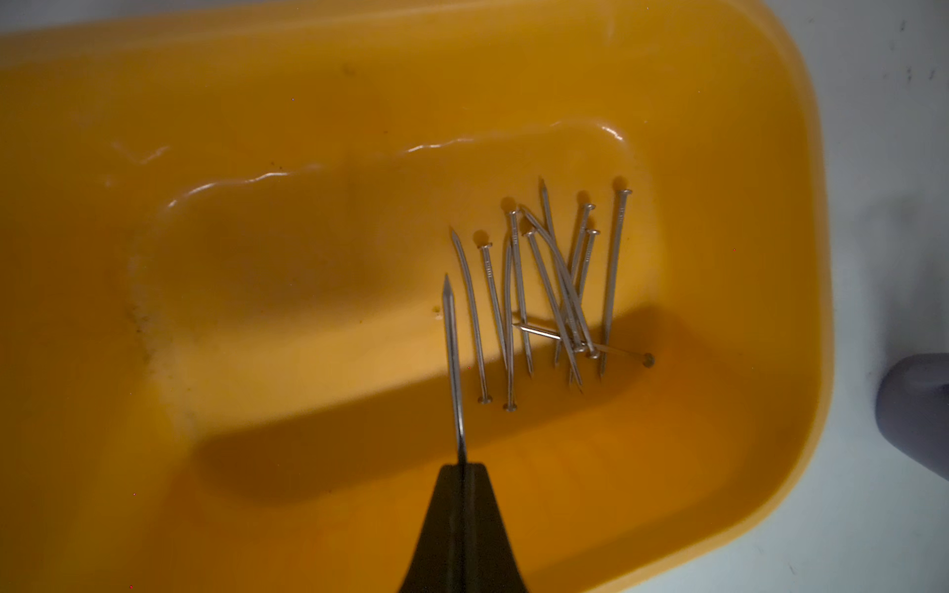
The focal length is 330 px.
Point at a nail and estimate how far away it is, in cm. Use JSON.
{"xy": [466, 273], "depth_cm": 14.5}
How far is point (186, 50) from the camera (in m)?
0.077
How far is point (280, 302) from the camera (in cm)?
13.4
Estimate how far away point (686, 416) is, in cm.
14.1
